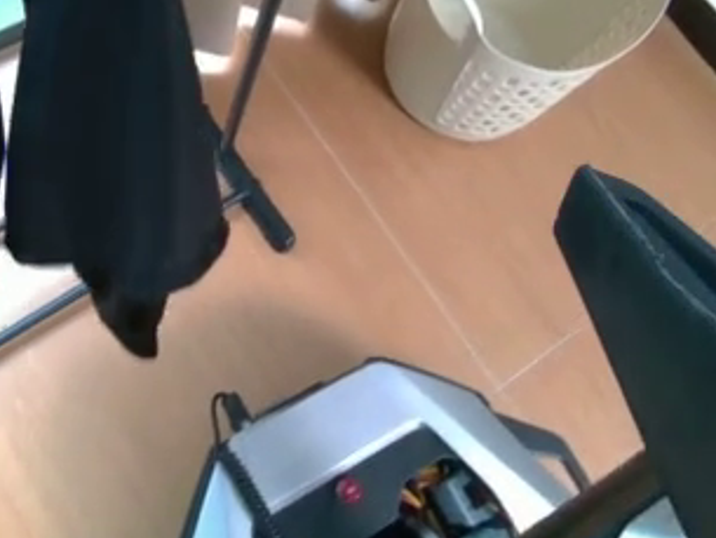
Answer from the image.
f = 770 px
**What's the camera depth reading for the spot at pixel <564, 377>?**
1.44 metres

**How far would I have to move to get from the spot at pixel <334, 292> to the spot at pixel <475, 269> in a straight line?**
0.27 metres

**what depth is the spot at pixel <710, 175> at**
1.66 metres

**Give the 3D distance separating the spot at pixel <710, 175> and the spot at pixel <397, 120>.**
0.64 metres

**What's the depth of the spot at pixel <475, 269> in this frame?**
1.46 metres

**Can you tell how far the spot at pixel <334, 292> is from the camera?**
1.37 metres

